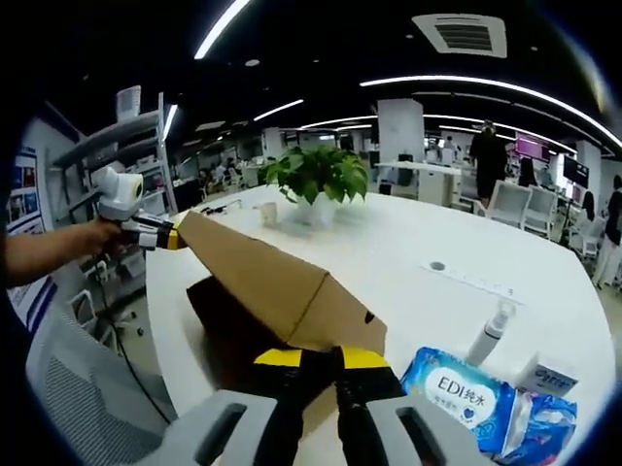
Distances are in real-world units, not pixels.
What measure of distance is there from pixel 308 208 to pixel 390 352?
1.839 feet

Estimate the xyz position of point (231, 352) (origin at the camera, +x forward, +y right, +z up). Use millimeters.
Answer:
(283, -145, -170)

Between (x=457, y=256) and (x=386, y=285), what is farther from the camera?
(x=457, y=256)

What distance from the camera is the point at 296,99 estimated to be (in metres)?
4.302

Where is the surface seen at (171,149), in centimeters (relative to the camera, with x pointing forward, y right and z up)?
(420.9, -424.7, 285.2)

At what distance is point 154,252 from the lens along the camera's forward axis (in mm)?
674

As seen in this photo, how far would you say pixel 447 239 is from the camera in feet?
1.898

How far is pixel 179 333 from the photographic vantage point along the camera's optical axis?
1.026 ft

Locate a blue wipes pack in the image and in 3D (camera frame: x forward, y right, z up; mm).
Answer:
[457, 388], at (162, 164, -168)

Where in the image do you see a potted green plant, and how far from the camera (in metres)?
[321, 175], 0.627 metres

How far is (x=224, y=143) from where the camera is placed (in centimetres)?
510.6

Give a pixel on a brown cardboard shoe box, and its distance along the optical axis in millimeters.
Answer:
(228, 321), 309 millimeters

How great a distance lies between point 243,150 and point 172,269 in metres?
6.078

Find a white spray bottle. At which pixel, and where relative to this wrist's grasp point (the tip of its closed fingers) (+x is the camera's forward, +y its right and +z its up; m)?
(488, 331), offset (0.048, 0.196, -0.047)

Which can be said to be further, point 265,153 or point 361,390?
point 265,153

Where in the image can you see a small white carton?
(549, 374)

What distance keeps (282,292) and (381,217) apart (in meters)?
0.744

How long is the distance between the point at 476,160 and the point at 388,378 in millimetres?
2889

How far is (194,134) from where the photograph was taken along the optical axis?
14.763 feet

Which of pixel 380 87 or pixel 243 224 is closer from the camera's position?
pixel 243 224

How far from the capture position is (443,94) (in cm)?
330.6

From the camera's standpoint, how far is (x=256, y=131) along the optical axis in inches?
210.62
